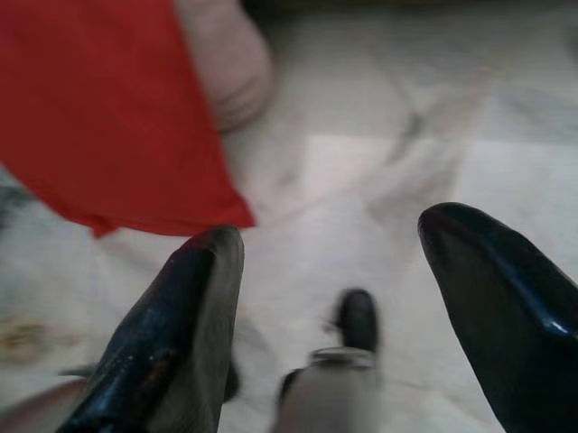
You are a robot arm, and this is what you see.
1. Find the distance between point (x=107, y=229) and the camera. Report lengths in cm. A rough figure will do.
approx. 77 centimetres
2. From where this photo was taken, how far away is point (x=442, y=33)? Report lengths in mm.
approx. 772 millimetres
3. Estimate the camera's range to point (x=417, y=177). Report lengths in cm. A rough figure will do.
approx. 63 centimetres
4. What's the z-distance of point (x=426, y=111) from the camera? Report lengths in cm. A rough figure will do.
approx. 67 centimetres
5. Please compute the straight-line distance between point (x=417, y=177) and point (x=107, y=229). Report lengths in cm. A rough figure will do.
approx. 63 centimetres
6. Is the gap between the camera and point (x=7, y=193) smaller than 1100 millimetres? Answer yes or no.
yes
